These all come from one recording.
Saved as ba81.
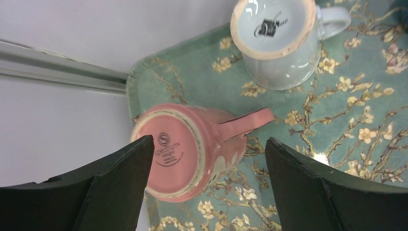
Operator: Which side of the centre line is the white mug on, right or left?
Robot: Right
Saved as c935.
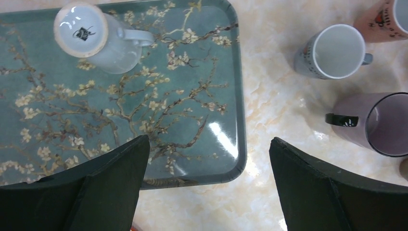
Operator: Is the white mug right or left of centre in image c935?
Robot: Left
